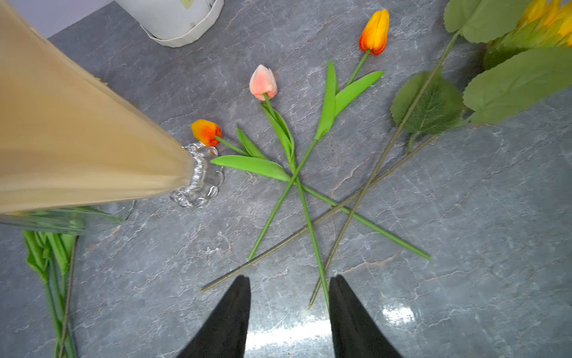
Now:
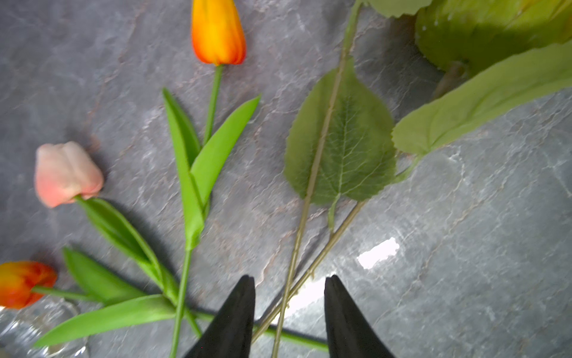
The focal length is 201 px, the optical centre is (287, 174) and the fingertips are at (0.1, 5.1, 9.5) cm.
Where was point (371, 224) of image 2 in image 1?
[433, 160]
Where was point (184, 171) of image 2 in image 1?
[331, 95]
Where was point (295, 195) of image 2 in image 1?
[388, 131]
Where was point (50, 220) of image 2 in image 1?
[231, 109]
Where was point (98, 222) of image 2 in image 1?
[269, 111]
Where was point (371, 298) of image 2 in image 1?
[423, 207]
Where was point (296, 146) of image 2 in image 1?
[401, 97]
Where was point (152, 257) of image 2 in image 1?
[291, 138]
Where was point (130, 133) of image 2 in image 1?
[298, 76]
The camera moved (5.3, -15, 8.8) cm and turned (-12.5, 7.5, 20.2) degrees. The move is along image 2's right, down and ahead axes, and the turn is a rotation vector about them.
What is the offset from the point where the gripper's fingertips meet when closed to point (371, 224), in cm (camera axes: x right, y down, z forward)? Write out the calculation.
In image 1: (433, 160)
Lens distortion: small
Corrected for the turn = (433, 160) rotated by (12.5, -7.5, -20.2) degrees = (384, 73)
Disparity in y = 73 - 224 = -151 px
Pixels from centre = 73 - 174 = -101 px
Depth = (focal length * move down - pixels from centre * move ahead) / disparity = (201 * (-15) - (-101) * 8.8) / (-151) = (-3015 - (-888.8)) / (-151) = -2126.2 / (-151) = 14.1 cm
Right of the camera ~ 5.9 cm
Down from the camera ~ 3.3 cm
From the fingertips = (right, down, depth) - fingertips = (5.9, 3.3, 14.1) - (0.1, 5.1, 9.5) = (5.8, -1.8, 4.6) cm
Between the fingers? no
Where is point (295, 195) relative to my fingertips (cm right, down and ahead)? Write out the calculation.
In image 1: (388, 131)
Lens distortion: small
Corrected for the turn = (388, 131) rotated by (12.5, -7.5, -20.2) degrees = (336, 56)
Disparity in y = 56 - 195 = -139 px
Pixels from centre = 56 - 174 = -118 px
Depth = (focal length * move down - pixels from centre * move ahead) / disparity = (201 * (-15) - (-118) * 8.8) / (-139) = (-3015 - (-1038.4)) / (-139) = -1976.6 / (-139) = 14.2 cm
Right of the camera = (x - centre x) * depth / focal length = (295 - 287) * 14.2 / 201 = 0.6 cm
Down from the camera = (y - centre y) * depth / focal length = (195 - 174) * 14.2 / 201 = 1.5 cm
From the fingertips = (right, down, depth) - fingertips = (0.6, 1.5, 14.2) - (0.1, 5.1, 9.5) = (0.5, -3.6, 4.7) cm
Between the fingers? no
